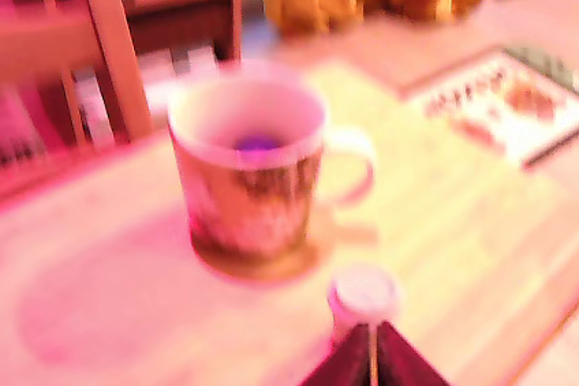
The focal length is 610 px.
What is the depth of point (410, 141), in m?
0.440
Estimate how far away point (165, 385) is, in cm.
28.6
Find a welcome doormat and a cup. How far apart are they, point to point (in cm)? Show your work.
Welcome doormat: at (514, 97), depth ≈ 181.6 cm
Cup: at (253, 132), depth ≈ 36.5 cm
Offset across the image ≈ 61.3 cm
Depth offset = 181.6 - 36.5 = 145.1 cm
Straight-line distance = √(offset across the image² + depth offset²) = √(61.3² + 145.1²) = 157.5 cm
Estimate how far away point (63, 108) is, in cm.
127.2
